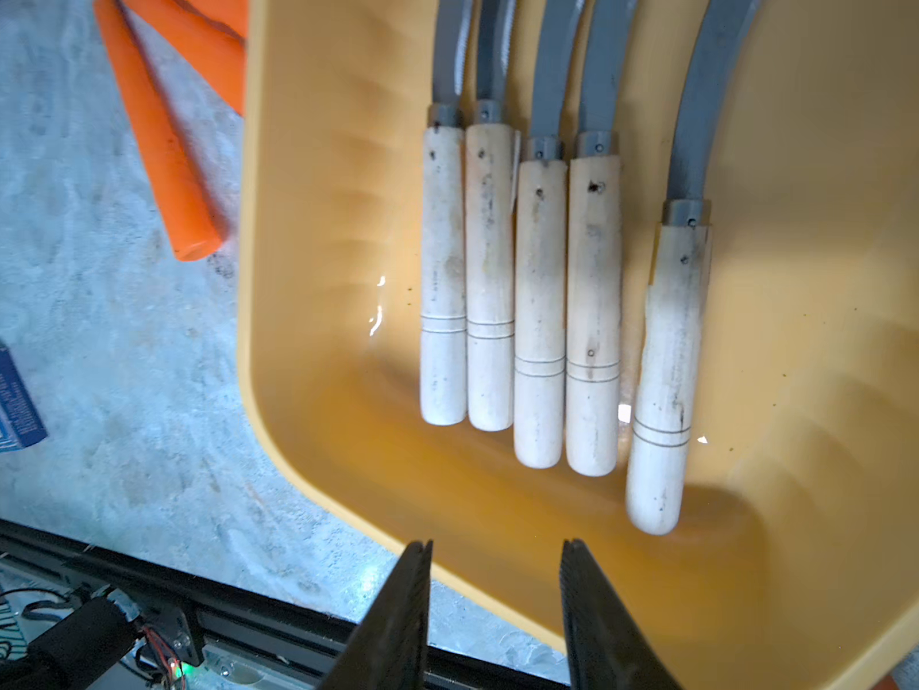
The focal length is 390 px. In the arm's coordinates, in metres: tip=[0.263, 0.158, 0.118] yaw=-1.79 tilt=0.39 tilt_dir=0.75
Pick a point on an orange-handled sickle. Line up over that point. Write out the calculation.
Orange-handled sickle: at (173, 176)
Spot straight below the gripper: (552, 413)
Offset right in the picture: about -0.232 m
Offset up in the picture: about 0.103 m
Picture right, in the arm's axes = (cos(yaw), sin(yaw)) = (cos(-1.79), sin(-1.79)) = (-0.217, -0.976)
Picture up, in the arm's axes = (-sin(yaw), cos(yaw)) = (0.976, -0.217)
Move = offset right * picture right + offset up * picture up = -0.232 * (-0.217, -0.976) + 0.103 * (0.976, -0.217) = (0.151, 0.204) m
Target = tip + move = (0.263, 0.158) + (0.151, 0.204) = (0.414, 0.362) m
Distance to move = sqrt(0.151^2 + 0.204^2) = 0.254 m
Lined up before the move (within 0.02 m)? 0.254 >= 0.02, so no
